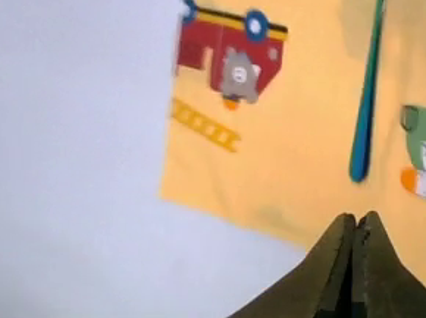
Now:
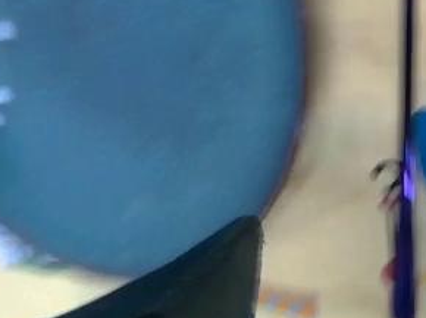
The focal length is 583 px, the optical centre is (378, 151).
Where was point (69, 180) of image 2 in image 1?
out of view
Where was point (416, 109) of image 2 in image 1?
out of view
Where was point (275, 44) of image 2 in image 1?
out of view
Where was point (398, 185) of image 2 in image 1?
out of view
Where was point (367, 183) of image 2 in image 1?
out of view
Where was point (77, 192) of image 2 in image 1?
out of view
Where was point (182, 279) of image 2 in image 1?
on the gripper
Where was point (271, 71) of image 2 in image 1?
out of view
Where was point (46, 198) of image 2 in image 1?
out of view
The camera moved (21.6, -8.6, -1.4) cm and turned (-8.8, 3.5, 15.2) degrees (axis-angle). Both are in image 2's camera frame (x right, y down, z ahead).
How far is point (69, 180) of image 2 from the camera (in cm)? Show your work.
Same point in image 1: out of view, so can't triangulate
Depth by eye ≈ 26.2 cm
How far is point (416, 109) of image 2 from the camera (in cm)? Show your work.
Same point in image 1: out of view, so can't triangulate
Depth by eye ≈ 21.3 cm
